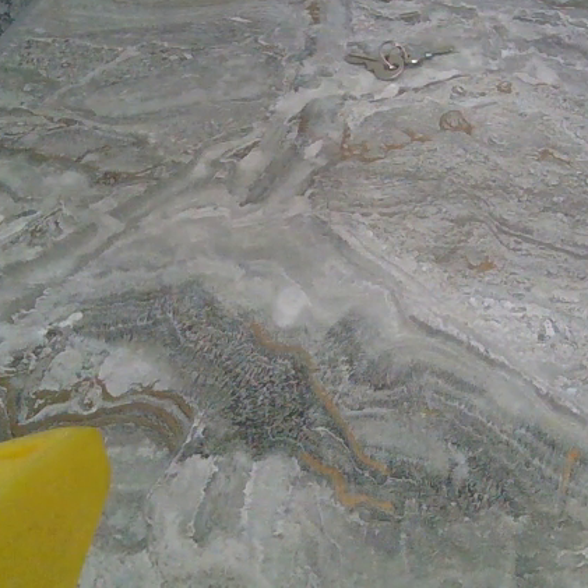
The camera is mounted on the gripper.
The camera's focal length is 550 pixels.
According to the camera on the gripper, do we move up or down to point at the key at column 387, row 57?

Nudge it up.

Along the gripper's axis, how far is the key at column 387, row 57 ahead of the jaws (m)? A rough figure will do.

Around 0.21 meters to go.

